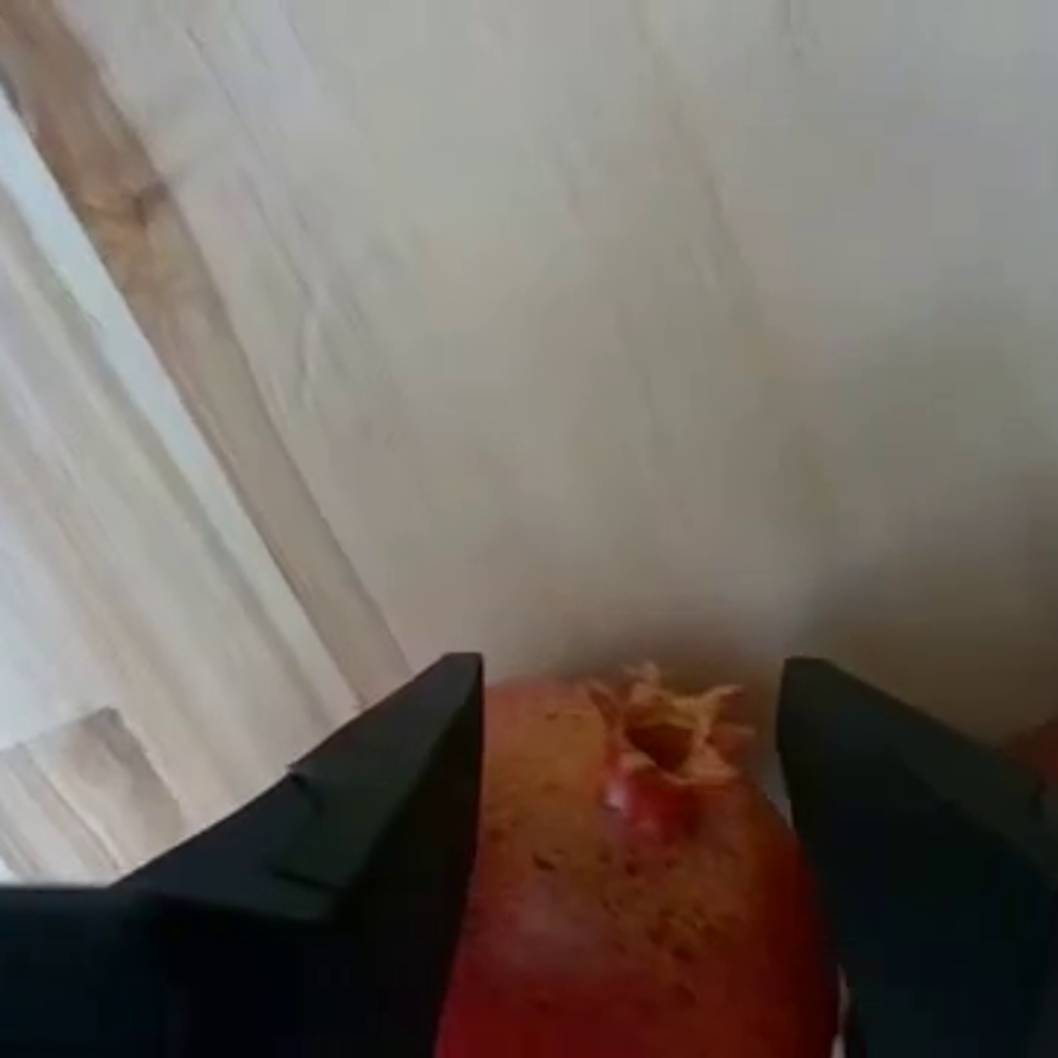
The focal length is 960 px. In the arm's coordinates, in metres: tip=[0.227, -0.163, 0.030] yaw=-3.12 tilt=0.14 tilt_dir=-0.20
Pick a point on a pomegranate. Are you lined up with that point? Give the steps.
Pomegranate: pixel (627, 880)
Where the gripper would land: (664, 554)
Error right in the picture ≈ -0.002 m
Error up in the picture ≈ -0.016 m
Picture right, in the arm's axes = (cos(yaw), sin(yaw)) = (cos(-3.12), sin(-3.12)) = (-1.000, -0.022)
Picture up, in the arm's axes = (-sin(yaw), cos(yaw)) = (0.022, -1.000)
Move = error right * picture right + error up * picture up = -0.002 * (-1.000, -0.022) + (-0.016) * (0.022, -1.000) = (0.002, 0.016) m
New position = tip + move = (0.227, -0.163) + (0.002, 0.016) = (0.229, -0.147) m
Distance to move = sqrt(0.002^2 + 0.016^2) = 0.016 m
Lined up (within 0.02 m)? 0.016 < 0.02, so yes
